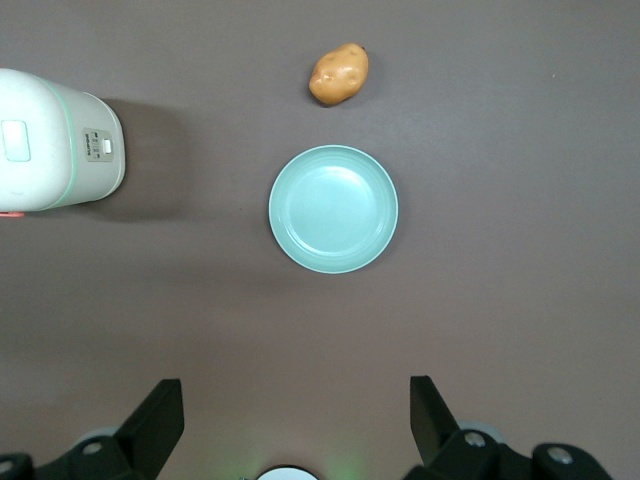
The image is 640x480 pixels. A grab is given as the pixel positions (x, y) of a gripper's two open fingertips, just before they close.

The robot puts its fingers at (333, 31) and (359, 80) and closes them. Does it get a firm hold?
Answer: No

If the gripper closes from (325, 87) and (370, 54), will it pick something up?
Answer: No

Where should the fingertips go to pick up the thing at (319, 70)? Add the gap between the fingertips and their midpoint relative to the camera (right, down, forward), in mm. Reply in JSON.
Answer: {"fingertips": [[325, 49], [353, 104]], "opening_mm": 85, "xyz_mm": [22, -236, 555]}

